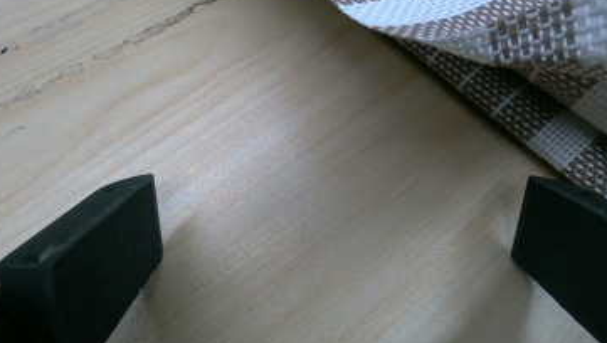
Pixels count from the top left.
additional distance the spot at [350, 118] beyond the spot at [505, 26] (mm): 39
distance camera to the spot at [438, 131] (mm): 113
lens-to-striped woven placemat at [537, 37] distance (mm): 73
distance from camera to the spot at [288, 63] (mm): 125
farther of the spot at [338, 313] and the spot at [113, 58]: spot at [113, 58]
